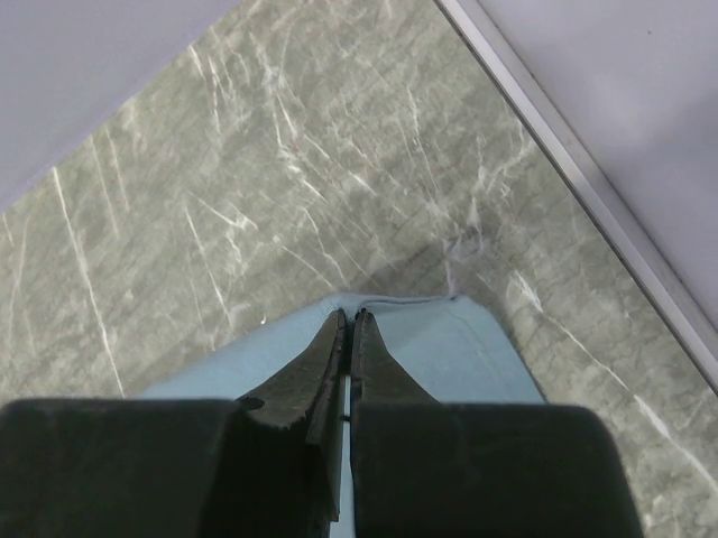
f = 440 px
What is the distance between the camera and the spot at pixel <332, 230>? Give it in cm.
~32.3 cm

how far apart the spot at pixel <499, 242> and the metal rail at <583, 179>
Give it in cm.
~6.7 cm

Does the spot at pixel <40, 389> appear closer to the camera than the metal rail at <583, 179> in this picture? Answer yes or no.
No

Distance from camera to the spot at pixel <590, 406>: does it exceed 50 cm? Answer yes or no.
No

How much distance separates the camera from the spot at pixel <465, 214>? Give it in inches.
~11.9 in

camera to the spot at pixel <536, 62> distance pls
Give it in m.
~0.287 m

